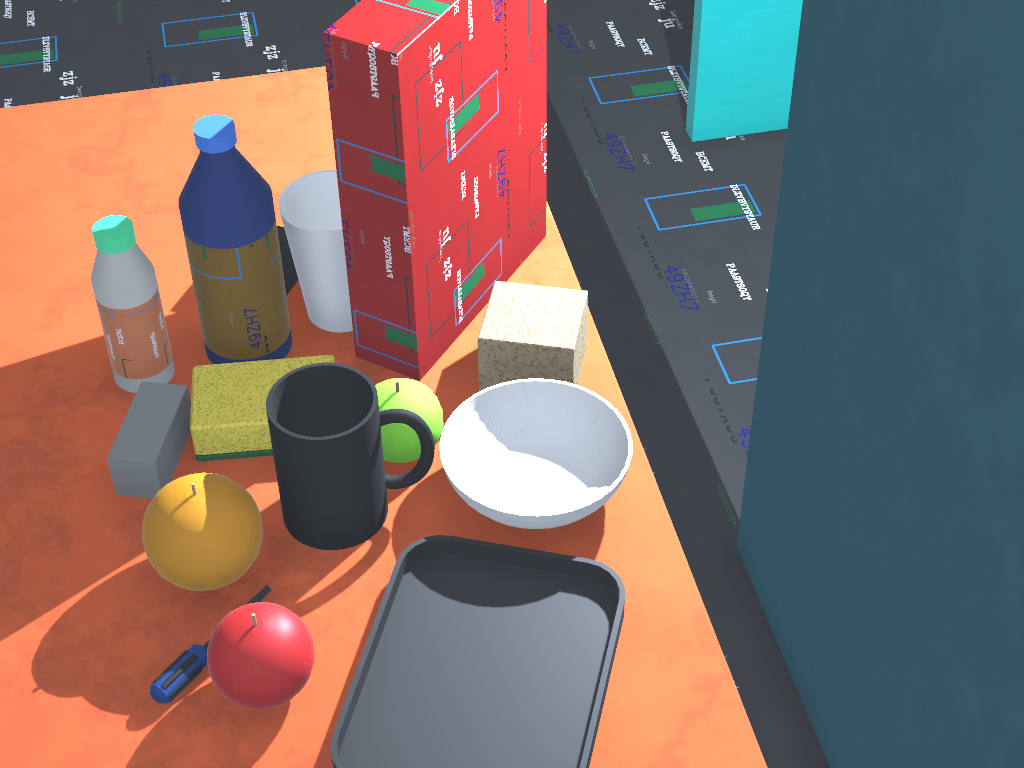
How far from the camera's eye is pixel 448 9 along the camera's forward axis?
1.154 metres

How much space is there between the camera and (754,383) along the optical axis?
2559 mm

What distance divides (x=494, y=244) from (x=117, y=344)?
30.9 centimetres

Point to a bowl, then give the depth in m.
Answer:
[536,452], 1.253 m

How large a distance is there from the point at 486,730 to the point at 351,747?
87 millimetres

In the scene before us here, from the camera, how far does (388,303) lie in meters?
1.276

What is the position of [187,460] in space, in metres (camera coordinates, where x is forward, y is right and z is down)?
(1.257, -0.244, 0.058)

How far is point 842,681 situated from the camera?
1957 mm

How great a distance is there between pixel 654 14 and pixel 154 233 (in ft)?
6.787

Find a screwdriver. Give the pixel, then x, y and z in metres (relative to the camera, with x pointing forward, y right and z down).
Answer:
[186, 667], at (1.096, -0.213, 0.186)

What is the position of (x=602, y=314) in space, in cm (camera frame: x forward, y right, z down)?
(268.1, 14.5, -11.1)

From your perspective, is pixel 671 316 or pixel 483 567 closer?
pixel 483 567

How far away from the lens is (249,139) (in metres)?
1.560

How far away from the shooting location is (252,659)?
3.444 ft

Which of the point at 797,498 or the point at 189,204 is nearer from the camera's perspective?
the point at 189,204

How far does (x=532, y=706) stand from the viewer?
108.7 cm

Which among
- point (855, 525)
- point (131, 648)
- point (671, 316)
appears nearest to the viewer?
point (131, 648)

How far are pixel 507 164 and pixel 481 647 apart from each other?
0.407 meters

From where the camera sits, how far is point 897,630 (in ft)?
5.744
